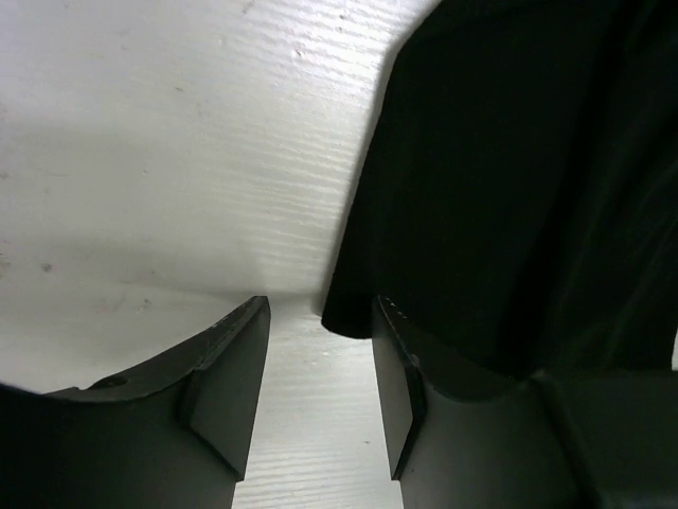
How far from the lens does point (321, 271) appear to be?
159mm

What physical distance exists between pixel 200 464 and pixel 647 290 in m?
0.221

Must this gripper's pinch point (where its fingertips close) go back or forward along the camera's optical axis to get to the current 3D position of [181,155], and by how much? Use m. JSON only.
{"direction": "back", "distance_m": 0.019}

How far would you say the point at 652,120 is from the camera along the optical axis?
0.169 metres

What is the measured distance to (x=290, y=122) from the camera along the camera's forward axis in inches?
5.41

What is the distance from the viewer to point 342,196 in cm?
15.2

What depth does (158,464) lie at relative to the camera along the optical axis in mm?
63

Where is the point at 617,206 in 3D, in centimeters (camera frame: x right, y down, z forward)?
(12.6, -2.4, 18.0)

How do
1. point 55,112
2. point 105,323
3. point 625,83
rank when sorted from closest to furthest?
1. point 55,112
2. point 105,323
3. point 625,83

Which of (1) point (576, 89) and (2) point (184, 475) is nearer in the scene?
(2) point (184, 475)

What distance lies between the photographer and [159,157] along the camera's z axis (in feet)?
0.423

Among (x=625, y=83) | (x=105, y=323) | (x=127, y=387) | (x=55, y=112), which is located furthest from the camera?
(x=625, y=83)

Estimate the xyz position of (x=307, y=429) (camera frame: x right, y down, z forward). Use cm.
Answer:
(-1.0, 7.6, 18.4)

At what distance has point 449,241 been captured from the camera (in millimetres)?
167

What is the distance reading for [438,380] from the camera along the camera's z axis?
73mm

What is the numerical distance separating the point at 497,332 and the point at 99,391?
167 millimetres

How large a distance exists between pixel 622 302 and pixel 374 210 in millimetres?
135

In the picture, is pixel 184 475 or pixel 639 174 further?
pixel 639 174

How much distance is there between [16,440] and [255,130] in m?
0.113

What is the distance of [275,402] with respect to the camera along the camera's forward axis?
6.83 inches

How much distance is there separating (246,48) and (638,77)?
5.99 inches

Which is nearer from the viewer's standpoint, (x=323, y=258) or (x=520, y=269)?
(x=323, y=258)

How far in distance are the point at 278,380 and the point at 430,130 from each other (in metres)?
0.114

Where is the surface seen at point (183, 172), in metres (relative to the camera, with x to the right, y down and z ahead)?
(-0.047, -0.028, 0.132)

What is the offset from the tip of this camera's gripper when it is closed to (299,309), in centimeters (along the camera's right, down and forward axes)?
(-0.8, 0.2, 1.2)

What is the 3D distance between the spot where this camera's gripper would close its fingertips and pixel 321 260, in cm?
1.8

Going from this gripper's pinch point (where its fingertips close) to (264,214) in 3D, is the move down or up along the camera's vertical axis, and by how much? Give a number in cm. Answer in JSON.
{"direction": "up", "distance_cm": 3.3}
